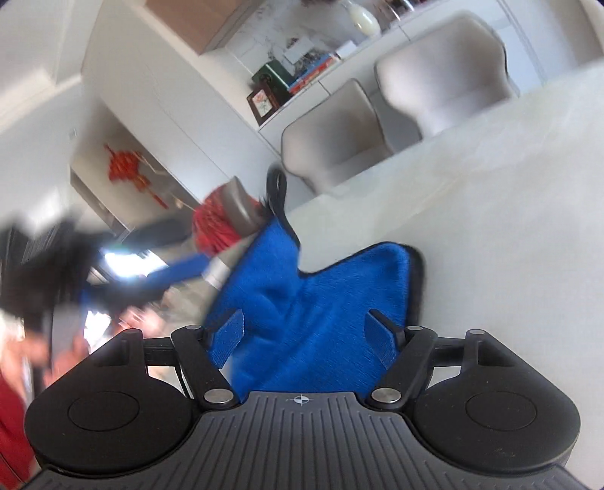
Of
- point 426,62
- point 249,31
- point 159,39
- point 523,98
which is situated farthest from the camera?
point 249,31

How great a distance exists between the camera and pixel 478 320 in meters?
0.151

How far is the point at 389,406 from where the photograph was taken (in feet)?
0.180

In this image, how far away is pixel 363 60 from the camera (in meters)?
0.909

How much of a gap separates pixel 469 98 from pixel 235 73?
1.220 meters

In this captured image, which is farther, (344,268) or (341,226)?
(341,226)

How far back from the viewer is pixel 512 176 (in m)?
0.205

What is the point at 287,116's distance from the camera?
1210 millimetres

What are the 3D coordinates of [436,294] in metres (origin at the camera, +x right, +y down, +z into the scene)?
(0.099, 0.033, 0.191)

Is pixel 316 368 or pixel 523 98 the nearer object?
pixel 316 368

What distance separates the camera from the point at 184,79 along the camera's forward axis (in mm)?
1201

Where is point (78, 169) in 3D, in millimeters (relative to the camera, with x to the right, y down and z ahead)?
(-2557, -922, 2363)

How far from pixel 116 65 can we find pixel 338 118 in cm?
149.7

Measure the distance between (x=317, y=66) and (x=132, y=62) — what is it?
1.114m

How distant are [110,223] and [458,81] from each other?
3534 mm

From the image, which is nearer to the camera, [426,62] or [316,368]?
[316,368]

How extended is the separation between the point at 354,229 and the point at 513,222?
20.5cm

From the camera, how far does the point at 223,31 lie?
3.619ft

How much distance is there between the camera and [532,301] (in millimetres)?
127

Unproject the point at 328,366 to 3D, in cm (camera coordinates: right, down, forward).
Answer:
(1.9, 8.7, 19.9)

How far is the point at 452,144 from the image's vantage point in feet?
1.062

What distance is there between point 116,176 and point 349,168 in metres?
2.898

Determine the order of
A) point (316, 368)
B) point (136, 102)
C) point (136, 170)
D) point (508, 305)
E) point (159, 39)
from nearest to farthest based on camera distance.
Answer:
point (508, 305) < point (316, 368) < point (159, 39) < point (136, 102) < point (136, 170)
